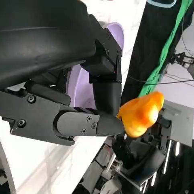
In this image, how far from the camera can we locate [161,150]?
0.957ft

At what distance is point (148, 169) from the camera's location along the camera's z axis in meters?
0.291

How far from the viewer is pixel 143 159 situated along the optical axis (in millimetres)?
298

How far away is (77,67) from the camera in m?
0.209

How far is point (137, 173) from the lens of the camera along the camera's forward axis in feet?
0.959

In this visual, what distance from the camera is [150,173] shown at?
29.5 cm

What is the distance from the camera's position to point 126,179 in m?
0.291
